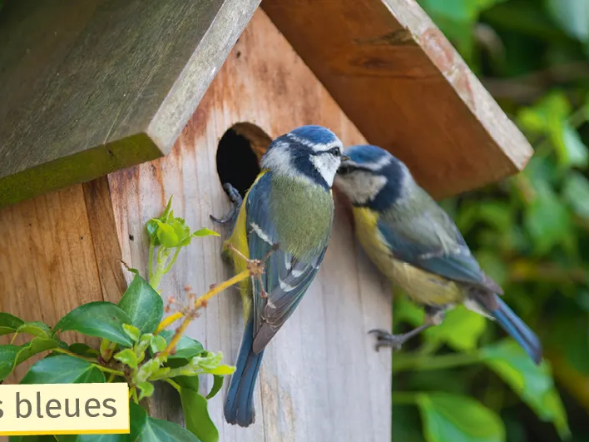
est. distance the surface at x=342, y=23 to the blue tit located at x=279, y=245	9 centimeters
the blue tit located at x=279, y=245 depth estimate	51 centimeters
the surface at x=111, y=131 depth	45 centimeters
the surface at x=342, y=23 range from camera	55 centimeters
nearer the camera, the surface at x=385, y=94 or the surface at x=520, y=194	the surface at x=385, y=94
